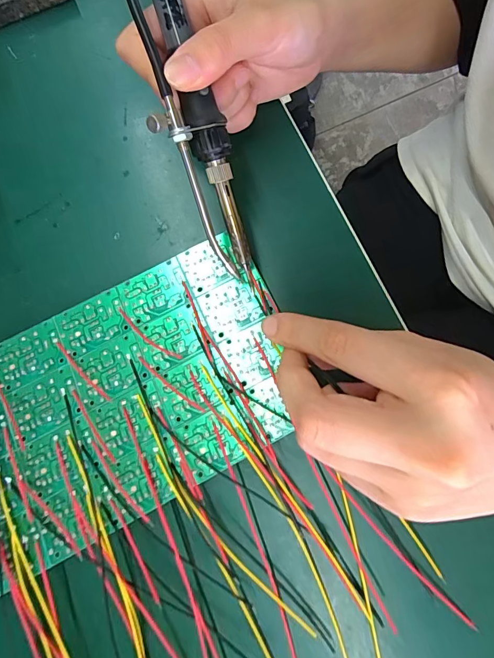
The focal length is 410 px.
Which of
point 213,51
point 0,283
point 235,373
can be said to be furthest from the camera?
point 0,283

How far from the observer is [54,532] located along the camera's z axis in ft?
0.70

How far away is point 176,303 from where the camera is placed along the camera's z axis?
0.21 meters

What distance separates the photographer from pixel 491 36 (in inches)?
8.66

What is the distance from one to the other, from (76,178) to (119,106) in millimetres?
54

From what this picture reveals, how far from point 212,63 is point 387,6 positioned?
15.5 centimetres

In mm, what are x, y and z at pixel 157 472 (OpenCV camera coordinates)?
(-41, 59, 212)

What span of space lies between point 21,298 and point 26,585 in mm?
130

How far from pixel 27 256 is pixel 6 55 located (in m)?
0.15

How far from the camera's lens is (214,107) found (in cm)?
17.2

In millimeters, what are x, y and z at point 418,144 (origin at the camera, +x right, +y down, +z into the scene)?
(167, -182, 360)

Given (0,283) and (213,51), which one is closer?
(213,51)

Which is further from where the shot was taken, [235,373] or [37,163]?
[37,163]

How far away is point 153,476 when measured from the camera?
8.34 inches

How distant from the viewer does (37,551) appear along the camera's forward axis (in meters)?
0.21

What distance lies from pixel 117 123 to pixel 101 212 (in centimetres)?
6.0

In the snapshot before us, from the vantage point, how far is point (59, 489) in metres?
0.21

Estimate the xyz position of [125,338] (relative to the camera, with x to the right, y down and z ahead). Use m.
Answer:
(-0.061, 0.000, 0.215)

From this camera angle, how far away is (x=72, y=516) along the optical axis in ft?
0.70

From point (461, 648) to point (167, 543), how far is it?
135 mm

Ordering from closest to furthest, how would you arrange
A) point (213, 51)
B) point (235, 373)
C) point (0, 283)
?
point (213, 51)
point (235, 373)
point (0, 283)

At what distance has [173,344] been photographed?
21.4cm
